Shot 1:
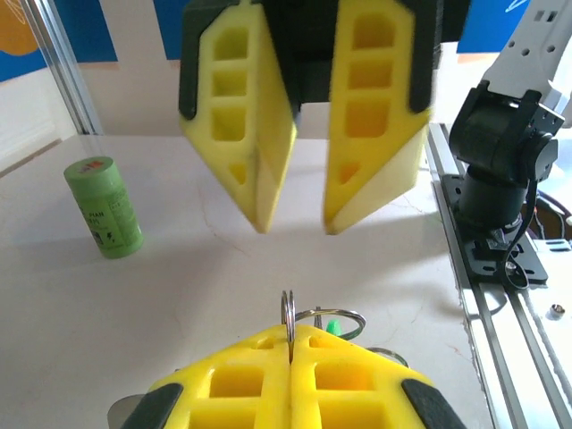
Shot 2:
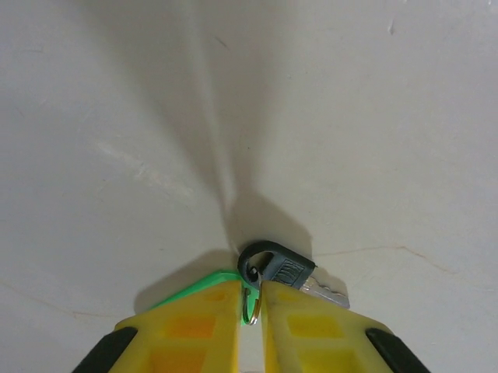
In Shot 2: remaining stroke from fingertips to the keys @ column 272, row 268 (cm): 0.7
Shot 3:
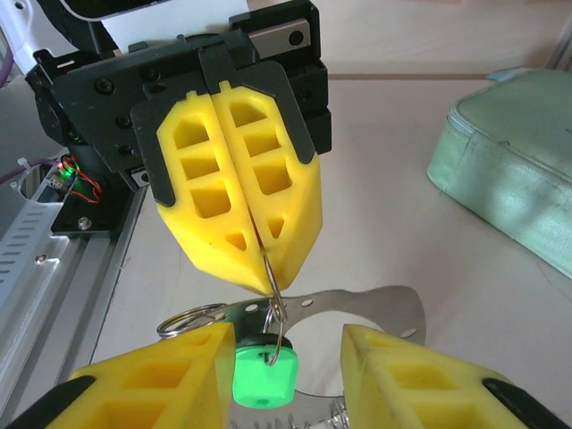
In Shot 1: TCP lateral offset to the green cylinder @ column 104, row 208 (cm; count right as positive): -19.3
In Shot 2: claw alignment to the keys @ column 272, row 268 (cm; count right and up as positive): 0.7, 0.5
